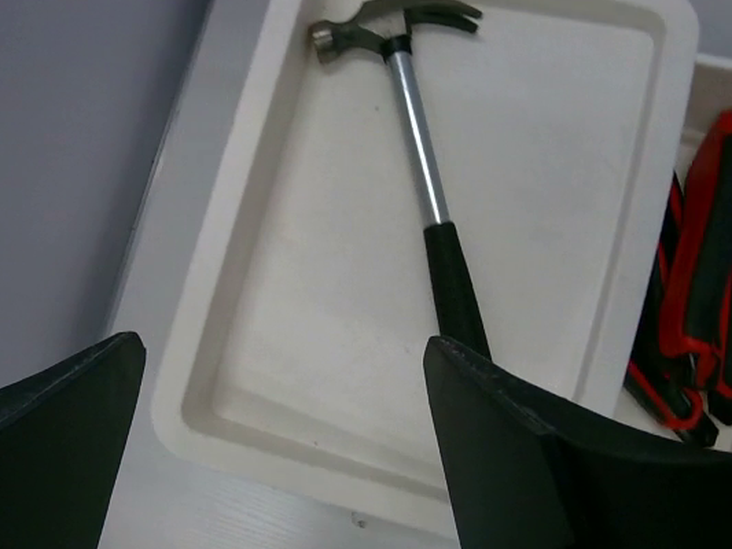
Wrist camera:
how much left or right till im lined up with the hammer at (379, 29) Right: 0.043 metres
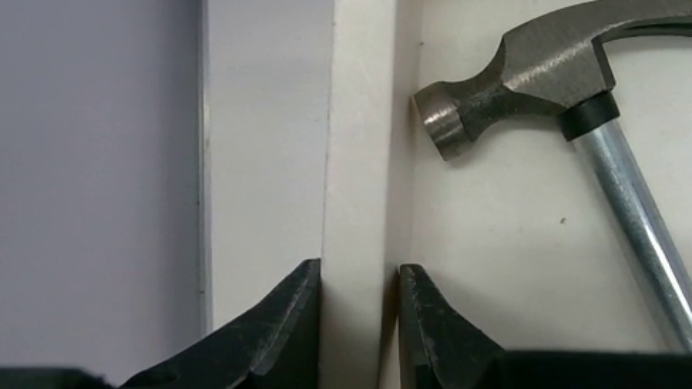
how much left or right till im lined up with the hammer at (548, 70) Right: 0.045 metres
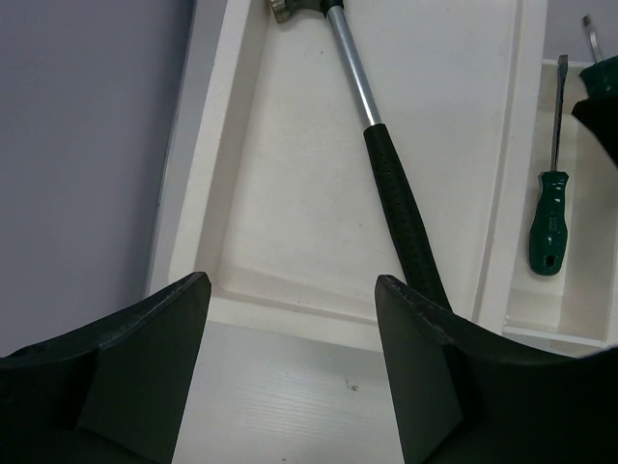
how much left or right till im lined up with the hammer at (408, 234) Right: 0.067 metres
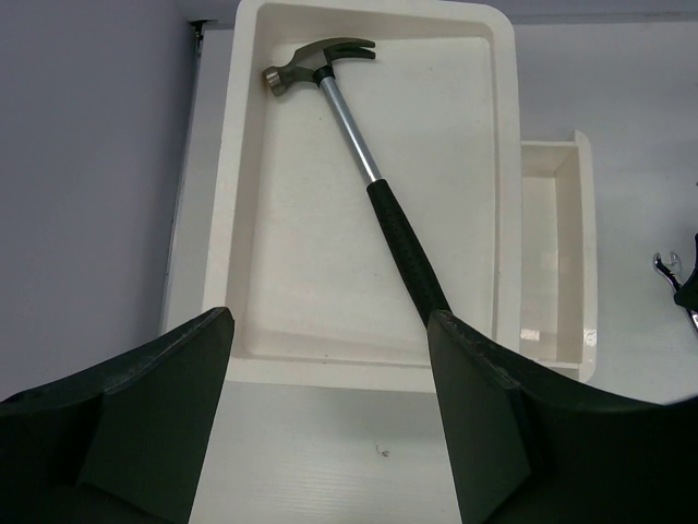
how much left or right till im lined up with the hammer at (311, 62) Left: 0.019 metres
